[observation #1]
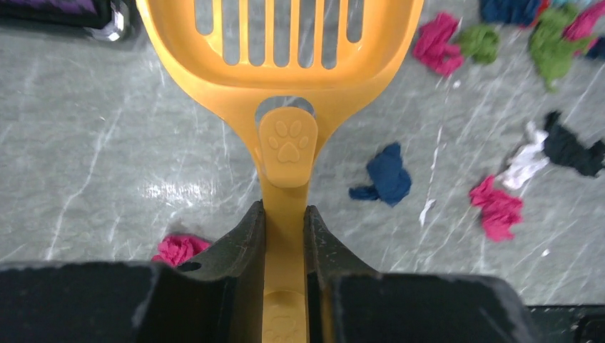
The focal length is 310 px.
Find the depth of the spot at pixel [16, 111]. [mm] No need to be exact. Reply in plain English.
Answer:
From the lens, the spot at pixel [16, 111] is about 252 millimetres away.
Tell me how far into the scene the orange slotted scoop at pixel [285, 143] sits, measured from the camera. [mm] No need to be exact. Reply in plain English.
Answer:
The orange slotted scoop at pixel [285, 143] appears at a camera distance of 109 millimetres.
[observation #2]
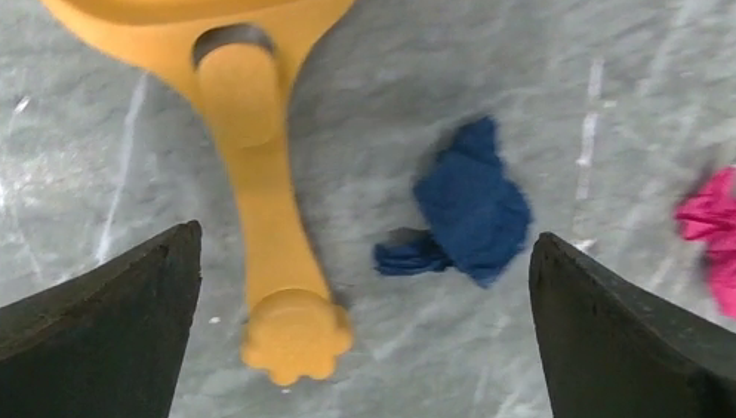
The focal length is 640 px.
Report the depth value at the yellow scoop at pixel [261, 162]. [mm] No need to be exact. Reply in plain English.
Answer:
From the viewpoint of this photo, the yellow scoop at pixel [261, 162] is 199 millimetres away.
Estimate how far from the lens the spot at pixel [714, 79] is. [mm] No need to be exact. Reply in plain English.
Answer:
The camera sees the spot at pixel [714, 79] at a depth of 258 millimetres.
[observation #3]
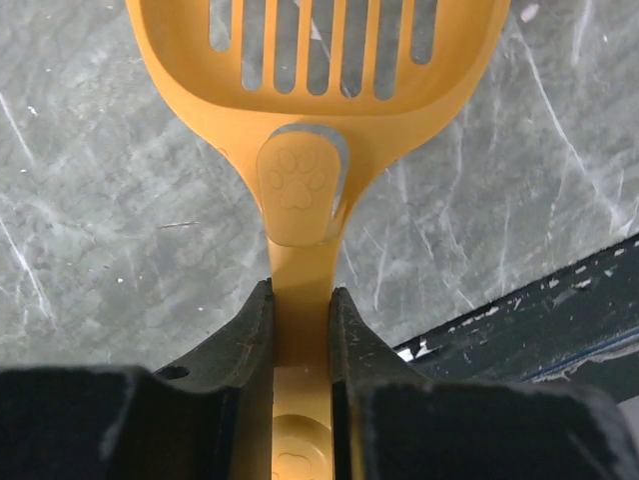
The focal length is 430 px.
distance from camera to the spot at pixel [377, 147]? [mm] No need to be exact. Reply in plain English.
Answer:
The picture puts the spot at pixel [377, 147] at a depth of 113 millimetres.
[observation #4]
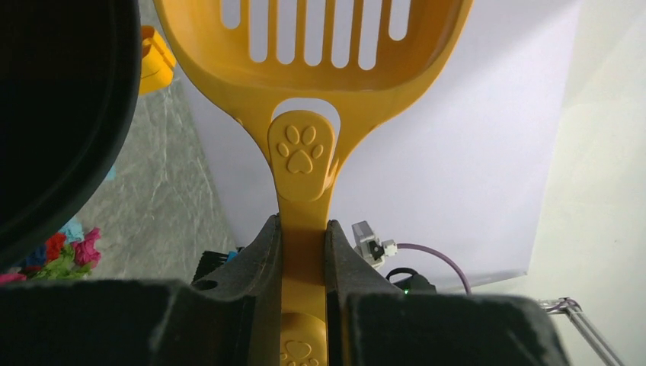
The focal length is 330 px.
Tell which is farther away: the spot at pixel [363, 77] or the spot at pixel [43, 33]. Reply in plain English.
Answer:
Of the two, the spot at pixel [363, 77] and the spot at pixel [43, 33], the farther is the spot at pixel [43, 33].
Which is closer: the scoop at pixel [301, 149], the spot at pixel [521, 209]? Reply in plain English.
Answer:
Of the scoop at pixel [301, 149] and the spot at pixel [521, 209], the one in front from the camera's view is the scoop at pixel [301, 149].
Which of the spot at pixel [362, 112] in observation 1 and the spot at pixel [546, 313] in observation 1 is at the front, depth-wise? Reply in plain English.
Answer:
Measured from the camera, the closer of the spot at pixel [362, 112] in observation 1 and the spot at pixel [546, 313] in observation 1 is the spot at pixel [362, 112] in observation 1.
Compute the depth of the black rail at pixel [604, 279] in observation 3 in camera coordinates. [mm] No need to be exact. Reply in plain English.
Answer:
Looking through the camera, the black rail at pixel [604, 279] in observation 3 is about 244 millimetres away.
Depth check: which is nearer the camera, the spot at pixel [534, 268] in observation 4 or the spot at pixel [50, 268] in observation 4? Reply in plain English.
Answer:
Looking at the spot at pixel [534, 268] in observation 4 and the spot at pixel [50, 268] in observation 4, what sits nearer the lens is the spot at pixel [50, 268] in observation 4.
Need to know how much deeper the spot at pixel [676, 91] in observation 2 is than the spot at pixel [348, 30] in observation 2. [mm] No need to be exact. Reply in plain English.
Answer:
Taking the spot at pixel [348, 30] in observation 2 as the reference, the spot at pixel [676, 91] in observation 2 is farther away by 42 millimetres.
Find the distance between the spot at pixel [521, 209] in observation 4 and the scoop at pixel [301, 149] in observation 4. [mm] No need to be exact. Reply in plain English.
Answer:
In the real scene, the spot at pixel [521, 209] in observation 4 and the scoop at pixel [301, 149] in observation 4 are separated by 985 millimetres, point to point.
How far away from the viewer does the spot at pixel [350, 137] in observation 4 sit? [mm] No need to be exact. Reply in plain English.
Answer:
The spot at pixel [350, 137] in observation 4 is at a depth of 115 millimetres.
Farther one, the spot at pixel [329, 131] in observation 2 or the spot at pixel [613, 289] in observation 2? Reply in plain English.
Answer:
Of the spot at pixel [329, 131] in observation 2 and the spot at pixel [613, 289] in observation 2, the more distant from the viewpoint is the spot at pixel [329, 131] in observation 2.
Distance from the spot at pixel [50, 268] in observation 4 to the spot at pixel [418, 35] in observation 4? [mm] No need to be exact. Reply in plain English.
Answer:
Straight-line distance, the spot at pixel [418, 35] in observation 4 to the spot at pixel [50, 268] in observation 4: 436 millimetres.
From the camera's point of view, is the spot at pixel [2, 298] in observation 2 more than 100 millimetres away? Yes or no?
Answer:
yes
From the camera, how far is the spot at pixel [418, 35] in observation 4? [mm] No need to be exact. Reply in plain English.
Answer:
From the look of it, the spot at pixel [418, 35] in observation 4 is 114 millimetres from the camera.
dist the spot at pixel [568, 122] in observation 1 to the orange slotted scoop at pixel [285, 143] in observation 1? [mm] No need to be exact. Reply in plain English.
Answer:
From the spot at pixel [568, 122] in observation 1 to the orange slotted scoop at pixel [285, 143] in observation 1 it is 379 millimetres.
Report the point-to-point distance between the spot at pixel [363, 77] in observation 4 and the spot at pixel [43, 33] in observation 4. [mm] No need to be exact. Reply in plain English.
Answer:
From the spot at pixel [363, 77] in observation 4 to the spot at pixel [43, 33] in observation 4 it is 150 millimetres.
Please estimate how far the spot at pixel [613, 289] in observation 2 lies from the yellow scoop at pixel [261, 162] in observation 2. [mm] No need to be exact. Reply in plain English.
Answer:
The distance separating the spot at pixel [613, 289] in observation 2 and the yellow scoop at pixel [261, 162] in observation 2 is roughly 123 millimetres.
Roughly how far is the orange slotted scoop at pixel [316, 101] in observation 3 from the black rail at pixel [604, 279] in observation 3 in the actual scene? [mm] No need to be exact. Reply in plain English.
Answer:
As the crow flies, the orange slotted scoop at pixel [316, 101] in observation 3 to the black rail at pixel [604, 279] in observation 3 is 215 millimetres.
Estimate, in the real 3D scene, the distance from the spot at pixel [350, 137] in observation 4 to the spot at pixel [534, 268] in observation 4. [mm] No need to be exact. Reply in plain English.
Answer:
As the crow flies, the spot at pixel [350, 137] in observation 4 to the spot at pixel [534, 268] in observation 4 is 1160 millimetres.
